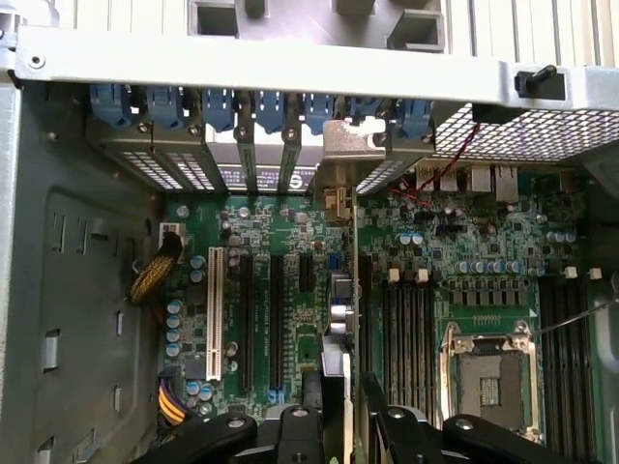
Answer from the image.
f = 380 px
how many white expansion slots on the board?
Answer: Just one
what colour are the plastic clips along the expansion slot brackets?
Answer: Blue
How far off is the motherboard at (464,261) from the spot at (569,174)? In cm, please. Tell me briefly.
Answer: The distance separating the spot at (569,174) and the motherboard at (464,261) is roughly 10 centimeters.
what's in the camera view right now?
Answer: An open computer case seen from above, with a green motherboard, slots and a CPU socket inside, and a black gripper at the bottom edge.
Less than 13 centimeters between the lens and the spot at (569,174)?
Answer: no
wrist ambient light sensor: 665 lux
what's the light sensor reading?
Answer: The wrist ambient light sensor reads 665 lux.
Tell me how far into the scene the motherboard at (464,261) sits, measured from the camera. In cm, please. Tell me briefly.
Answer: Measured from the camera, the motherboard at (464,261) is 28 centimeters away.
